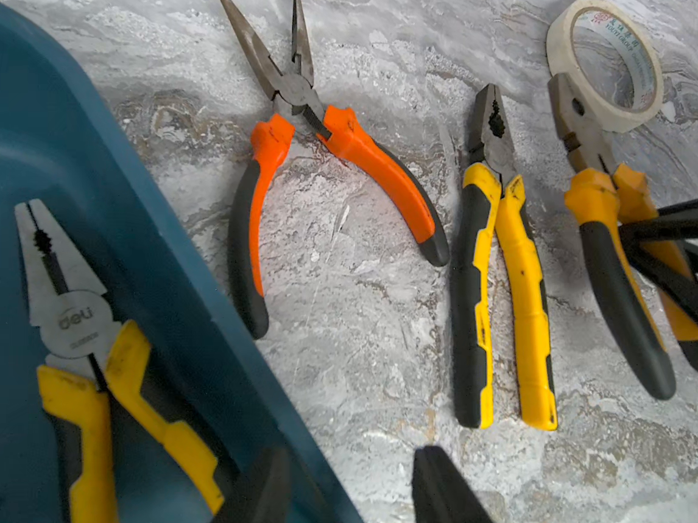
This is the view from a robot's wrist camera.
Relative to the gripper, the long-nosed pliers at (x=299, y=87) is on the left.
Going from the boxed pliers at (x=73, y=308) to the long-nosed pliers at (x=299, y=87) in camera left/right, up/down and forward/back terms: 70 millimeters to the right, 89 millimeters up and 53 millimeters forward.
